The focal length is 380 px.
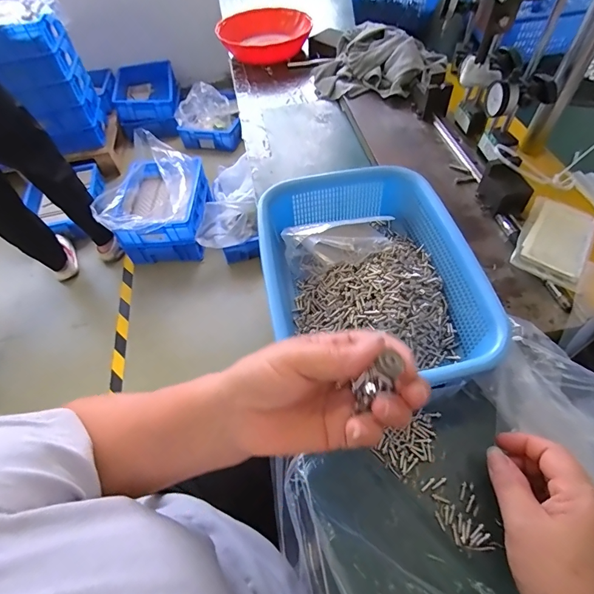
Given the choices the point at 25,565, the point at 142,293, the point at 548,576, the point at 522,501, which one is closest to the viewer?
the point at 25,565

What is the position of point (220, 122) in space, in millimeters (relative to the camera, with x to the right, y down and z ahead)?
(-411, -926, 2057)

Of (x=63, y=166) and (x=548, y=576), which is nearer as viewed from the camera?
(x=548, y=576)

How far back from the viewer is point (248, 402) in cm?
23.8

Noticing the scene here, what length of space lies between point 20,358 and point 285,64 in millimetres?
1395

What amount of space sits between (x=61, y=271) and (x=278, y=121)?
1299mm

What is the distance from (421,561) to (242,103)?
78.7 cm

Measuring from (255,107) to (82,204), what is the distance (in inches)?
40.14

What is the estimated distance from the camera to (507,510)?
0.849 feet

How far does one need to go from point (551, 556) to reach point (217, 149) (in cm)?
216.4

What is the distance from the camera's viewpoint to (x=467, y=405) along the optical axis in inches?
13.81

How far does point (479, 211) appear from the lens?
0.51 meters

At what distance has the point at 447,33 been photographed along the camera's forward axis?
70.3cm

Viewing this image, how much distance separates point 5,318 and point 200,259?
0.80 meters

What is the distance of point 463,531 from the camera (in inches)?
11.66

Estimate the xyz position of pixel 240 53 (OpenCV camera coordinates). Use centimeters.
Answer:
(-12.7, -54.2, 86.7)

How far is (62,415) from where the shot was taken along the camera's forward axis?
0.31 meters

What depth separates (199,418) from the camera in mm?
257

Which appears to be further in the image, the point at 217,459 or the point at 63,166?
the point at 63,166

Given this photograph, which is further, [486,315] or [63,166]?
[63,166]

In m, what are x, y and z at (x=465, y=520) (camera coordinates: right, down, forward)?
(0.138, 0.183, 0.301)

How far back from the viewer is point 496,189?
1.572 ft

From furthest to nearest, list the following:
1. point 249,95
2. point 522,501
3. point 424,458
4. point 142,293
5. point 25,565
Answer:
point 142,293, point 249,95, point 424,458, point 522,501, point 25,565
